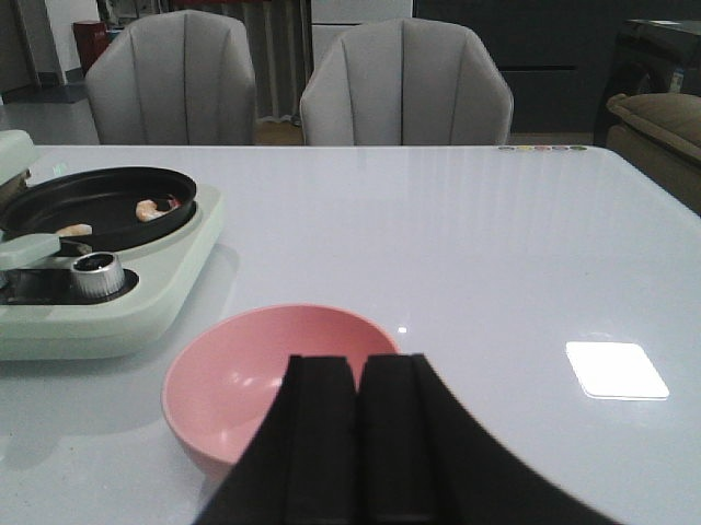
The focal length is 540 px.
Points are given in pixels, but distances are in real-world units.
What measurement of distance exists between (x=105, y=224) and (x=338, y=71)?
2.858 ft

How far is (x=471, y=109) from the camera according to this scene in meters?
1.224

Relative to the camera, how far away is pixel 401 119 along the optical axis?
4.291 feet

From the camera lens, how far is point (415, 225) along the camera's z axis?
2.053 feet

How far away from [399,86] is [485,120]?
0.230 m

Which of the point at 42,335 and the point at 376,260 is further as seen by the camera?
the point at 376,260

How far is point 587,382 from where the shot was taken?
382mm

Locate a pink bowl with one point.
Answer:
(275, 377)

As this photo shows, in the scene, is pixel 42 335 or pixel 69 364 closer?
pixel 42 335

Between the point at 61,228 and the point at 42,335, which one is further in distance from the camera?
the point at 61,228

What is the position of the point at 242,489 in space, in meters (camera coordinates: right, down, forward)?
(-0.014, 0.032, 0.072)

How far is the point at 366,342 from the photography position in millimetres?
348

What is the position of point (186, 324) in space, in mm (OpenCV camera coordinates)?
(-134, 63, 453)

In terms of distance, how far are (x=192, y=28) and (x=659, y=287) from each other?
1.433 meters

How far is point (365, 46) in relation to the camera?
1.265 meters

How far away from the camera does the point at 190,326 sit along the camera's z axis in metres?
0.450

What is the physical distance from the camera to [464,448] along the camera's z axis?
79 mm

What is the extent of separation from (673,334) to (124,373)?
0.424m
